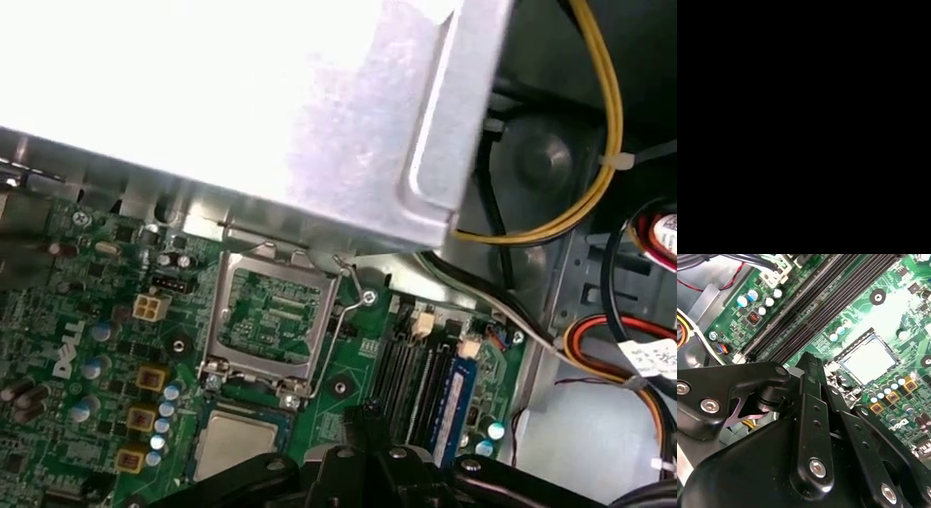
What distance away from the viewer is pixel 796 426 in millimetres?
82

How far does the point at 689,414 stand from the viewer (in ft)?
0.213

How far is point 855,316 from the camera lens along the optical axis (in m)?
0.171

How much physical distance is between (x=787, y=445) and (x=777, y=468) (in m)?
0.012

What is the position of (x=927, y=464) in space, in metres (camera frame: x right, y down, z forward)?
(0.129, 0.088, 0.224)

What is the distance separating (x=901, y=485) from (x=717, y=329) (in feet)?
0.559

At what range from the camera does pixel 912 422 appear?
224 mm

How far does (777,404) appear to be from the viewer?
0.370 ft

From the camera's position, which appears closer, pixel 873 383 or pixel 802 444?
pixel 802 444

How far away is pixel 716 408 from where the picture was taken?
0.234 feet

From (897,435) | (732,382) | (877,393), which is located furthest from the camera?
(897,435)

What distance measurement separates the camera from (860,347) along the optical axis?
0.179 m

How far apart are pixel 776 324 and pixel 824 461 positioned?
0.118m

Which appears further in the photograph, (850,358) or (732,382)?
(850,358)

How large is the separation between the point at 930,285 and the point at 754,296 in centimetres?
13.2

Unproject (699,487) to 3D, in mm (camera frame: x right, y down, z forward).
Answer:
(-26, 26, 50)

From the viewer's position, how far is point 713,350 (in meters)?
0.180

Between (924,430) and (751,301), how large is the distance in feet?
0.666

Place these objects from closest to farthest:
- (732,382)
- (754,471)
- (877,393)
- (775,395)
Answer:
(754,471) < (732,382) < (775,395) < (877,393)

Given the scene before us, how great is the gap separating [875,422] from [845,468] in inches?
1.82

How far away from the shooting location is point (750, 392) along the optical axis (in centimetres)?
10.0

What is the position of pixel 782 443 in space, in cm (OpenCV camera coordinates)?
(-0.8, 2.2, 7.5)
